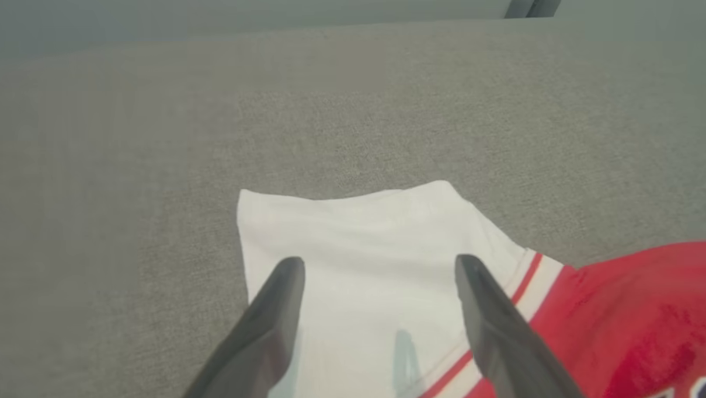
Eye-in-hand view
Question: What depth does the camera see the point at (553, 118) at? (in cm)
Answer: Approx. 26.0 cm.

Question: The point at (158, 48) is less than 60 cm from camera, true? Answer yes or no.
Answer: Yes.

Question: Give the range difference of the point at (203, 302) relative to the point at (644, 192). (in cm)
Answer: Approx. -7.7 cm.

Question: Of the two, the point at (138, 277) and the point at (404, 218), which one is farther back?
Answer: The point at (404, 218).

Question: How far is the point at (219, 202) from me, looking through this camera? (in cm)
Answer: Approx. 18.2 cm.

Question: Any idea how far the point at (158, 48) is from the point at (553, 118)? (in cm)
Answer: Approx. 25.8 cm.

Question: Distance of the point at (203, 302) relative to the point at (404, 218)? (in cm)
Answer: Approx. 9.4 cm.

